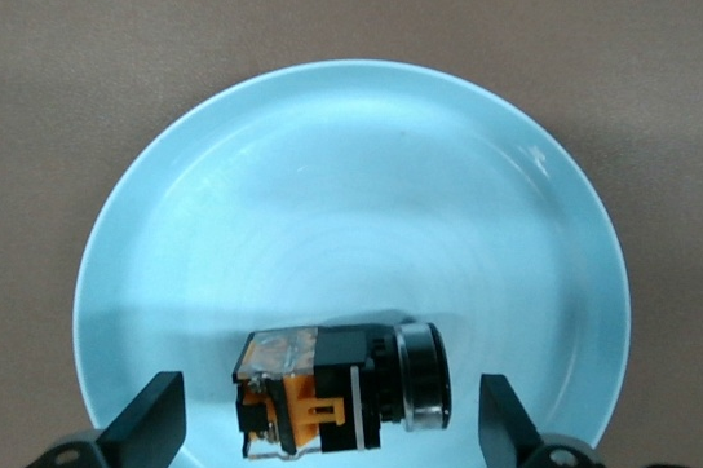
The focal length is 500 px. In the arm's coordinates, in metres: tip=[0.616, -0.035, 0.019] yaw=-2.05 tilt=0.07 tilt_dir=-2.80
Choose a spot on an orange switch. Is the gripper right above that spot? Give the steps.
Orange switch: pixel (340, 387)
Going straight down, the gripper lands at: (331, 401)
Gap right in the image ≈ 0.003 m
Gap up in the image ≈ 0.010 m
Image right, in the arm's axes = (cos(yaw), sin(yaw)) = (cos(-2.05), sin(-2.05)) = (-0.461, -0.887)
Image up, in the arm's axes = (-sin(yaw), cos(yaw)) = (0.887, -0.461)
Move = gap right · image right + gap up · image up = 0.003 · (-0.461, -0.887) + 0.010 · (0.887, -0.461) = (0.007, -0.007) m
Target = tip + move = (0.616, -0.035) + (0.007, -0.007) = (0.623, -0.042) m
Length of the move = √(0.007² + (-0.007)²) = 0.010 m
Lined up (within 0.02 m)? 0.010 < 0.02, so yes
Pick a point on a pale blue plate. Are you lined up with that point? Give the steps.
Pale blue plate: pixel (334, 155)
Going straight down, the gripper lands at: (331, 401)
Gap right in the image ≈ 0.002 m
Gap up in the image ≈ 0.080 m
Image right, in the arm's axes = (cos(yaw), sin(yaw)) = (cos(-2.05), sin(-2.05)) = (-0.461, -0.887)
Image up, in the arm's axes = (-sin(yaw), cos(yaw)) = (0.887, -0.461)
Move = gap right · image right + gap up · image up = 0.002 · (-0.461, -0.887) + 0.080 · (0.887, -0.461) = (0.070, -0.039) m
Target = tip + move = (0.616, -0.035) + (0.070, -0.039) = (0.686, -0.074) m
Length of the move = √(0.070² + (-0.039)²) = 0.080 m
Lined up (within 0.02 m)? 0.080 ≥ 0.02, so no
